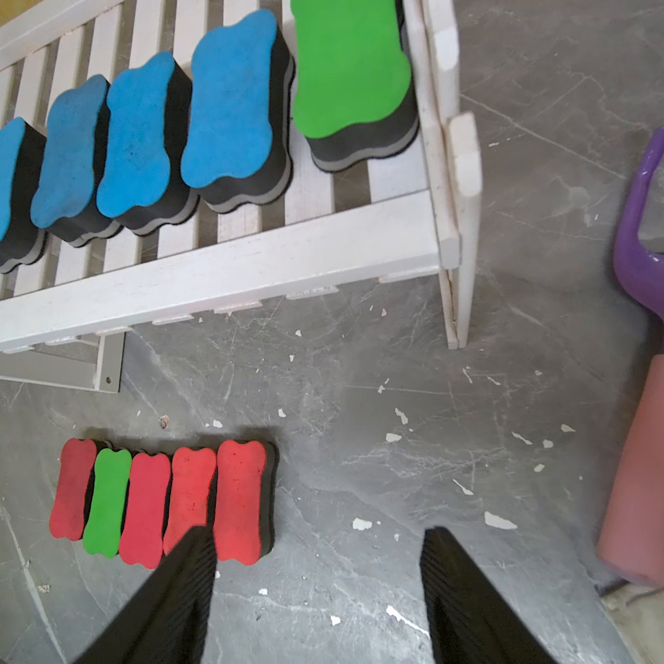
<question>What's the left-right and up-down distance between where the gripper is pointing and the blue eraser near [146, 197]?
[1] 67 mm to the right and 67 mm down [2] 67 mm to the left and 67 mm down [3] 67 mm to the right and 67 mm up [4] 67 mm to the left and 67 mm up</question>
<answer>4</answer>
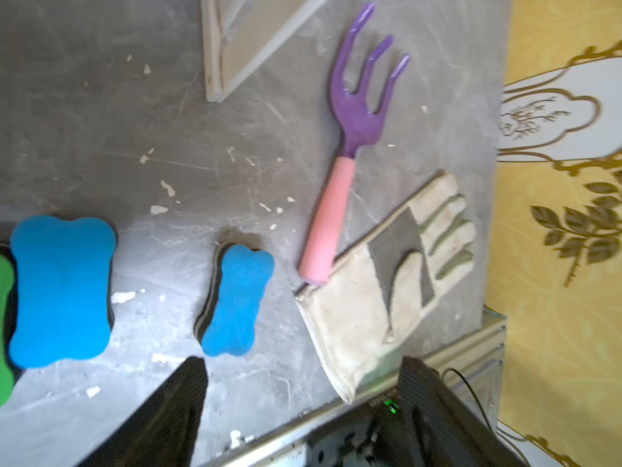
<question>What's the left-right and up-down distance between where the gripper is pointing and the blue eraser near [61, 250]?
[1] 120 mm to the right and 16 mm up [2] 120 mm to the left and 16 mm up</question>
<answer>2</answer>
